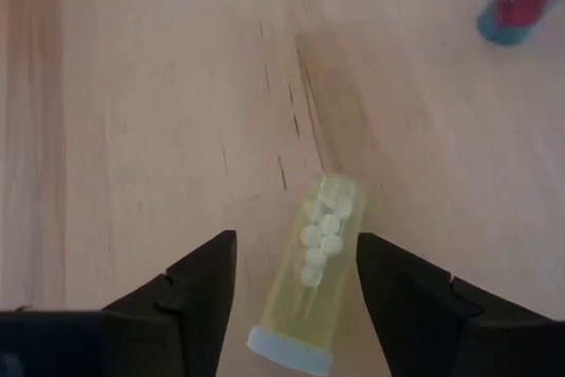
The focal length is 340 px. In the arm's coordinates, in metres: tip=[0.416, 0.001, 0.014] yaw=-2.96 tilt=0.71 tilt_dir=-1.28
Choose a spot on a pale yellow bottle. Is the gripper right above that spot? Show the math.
Pale yellow bottle: at (319, 268)
Where the gripper would land: (304, 260)
Error right in the picture ≈ 0.006 m
Error up in the picture ≈ -0.003 m
Picture right, in the arm's axes = (cos(yaw), sin(yaw)) = (cos(-2.96), sin(-2.96)) = (-0.984, -0.181)
Picture up, in the arm's axes = (-sin(yaw), cos(yaw)) = (0.181, -0.984)
Move = error right × picture right + error up × picture up = 0.006 × (-0.984, -0.181) + (-0.003) × (0.181, -0.984) = (-0.006, 0.002) m
Target = tip + move = (0.416, 0.001) + (-0.006, 0.002) = (0.410, 0.003) m
Distance to move = √((-0.006)² + 0.002²) = 0.006 m
Lined up (within 0.02 m)? 0.006 < 0.02, so yes
